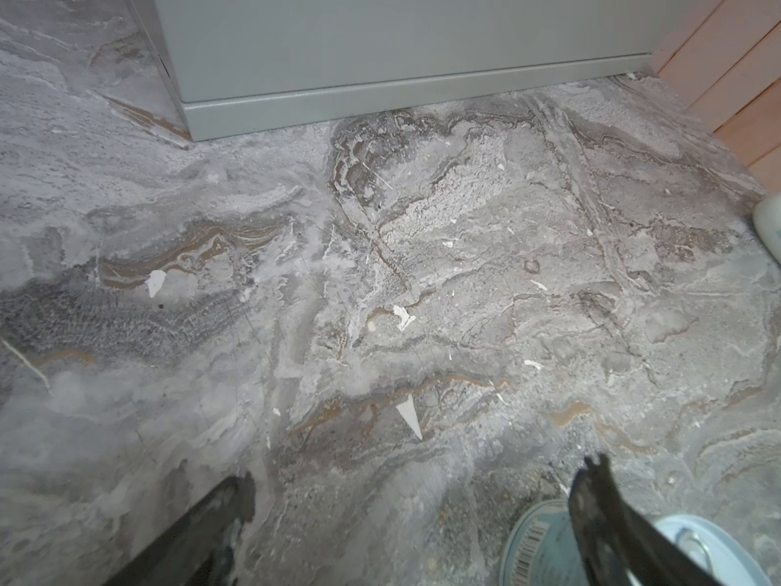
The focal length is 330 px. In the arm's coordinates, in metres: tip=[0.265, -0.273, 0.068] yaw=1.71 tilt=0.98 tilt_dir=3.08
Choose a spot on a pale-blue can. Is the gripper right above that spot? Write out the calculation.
Pale-blue can: at (535, 543)
Going straight down, the gripper lands at: (365, 491)
Gap right in the picture ~ 0.070 m
Gap up in the picture ~ -0.018 m
Picture right, in the arm's axes = (cos(yaw), sin(yaw)) = (cos(1.71), sin(1.71)) = (-0.139, 0.990)
Picture up, in the arm's axes = (-sin(yaw), cos(yaw)) = (-0.990, -0.139)
Move = gap right * picture right + gap up * picture up = 0.070 * (-0.139, 0.990) + (-0.018) * (-0.990, -0.139) = (0.008, 0.072) m
Target = tip + move = (0.265, -0.273) + (0.008, 0.072) = (0.273, -0.201) m
Length of the move = sqrt(0.008**2 + 0.072**2) = 0.072 m
Lined up (within 0.02 m)? 0.072 >= 0.02, so no
